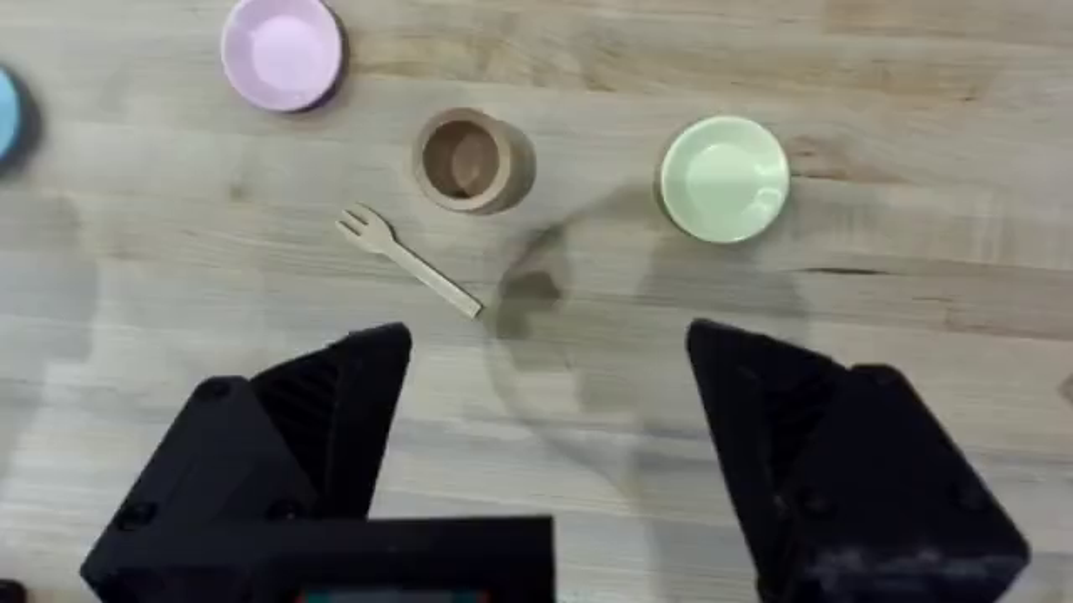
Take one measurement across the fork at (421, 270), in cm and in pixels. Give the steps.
Real size: about 11.4 cm
Endpoints: (344, 213), (478, 313)
Size in pixels = sqrt((478 - 344)^2 + (313 - 213)^2) = 167 px
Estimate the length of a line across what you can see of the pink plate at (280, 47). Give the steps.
Real size: about 7.9 cm
Endpoints: (222, 56), (341, 56)
Size in pixels = 341 - 222 = 119 px
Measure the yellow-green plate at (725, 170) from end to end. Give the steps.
Real size: about 7.9 cm
Endpoints: (661, 179), (788, 179)
Size in pixels = 788 - 661 = 127 px
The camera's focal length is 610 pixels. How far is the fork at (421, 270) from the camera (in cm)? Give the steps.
Depth = focal length * real size / size in pixels = 610 * 11.4 / 167 = 41.6 cm
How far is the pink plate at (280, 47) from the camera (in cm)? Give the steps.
Depth = focal length * real size / size in pixels = 610 * 7.9 / 119 = 40.5 cm
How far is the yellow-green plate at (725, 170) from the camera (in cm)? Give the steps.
Depth = focal length * real size / size in pixels = 610 * 7.9 / 127 = 37.9 cm
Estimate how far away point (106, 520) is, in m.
0.441
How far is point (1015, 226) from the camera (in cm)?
39.2
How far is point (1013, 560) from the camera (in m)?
0.096
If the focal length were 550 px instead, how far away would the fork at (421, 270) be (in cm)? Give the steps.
Depth = focal length * real size / size in pixels = 550 * 11.4 / 167 = 37.5 cm
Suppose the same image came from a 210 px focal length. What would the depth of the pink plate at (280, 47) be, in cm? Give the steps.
Depth = focal length * real size / size in pixels = 210 * 7.9 / 119 = 13.9 cm
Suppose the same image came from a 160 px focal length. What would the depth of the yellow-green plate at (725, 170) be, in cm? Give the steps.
Depth = focal length * real size / size in pixels = 160 * 7.9 / 127 = 10.0 cm
